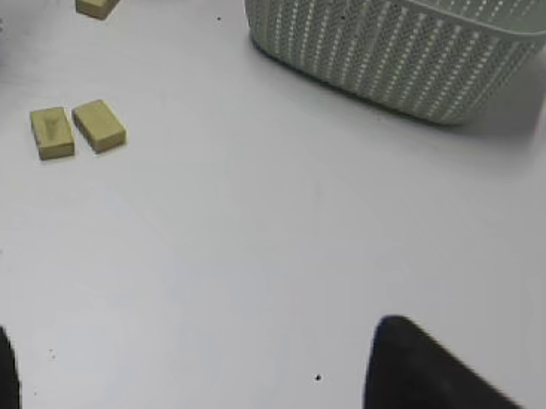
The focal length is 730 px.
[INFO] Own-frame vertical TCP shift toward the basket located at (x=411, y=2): up
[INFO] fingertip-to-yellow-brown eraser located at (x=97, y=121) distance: 35 cm
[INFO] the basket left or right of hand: right
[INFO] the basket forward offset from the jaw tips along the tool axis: 34 cm
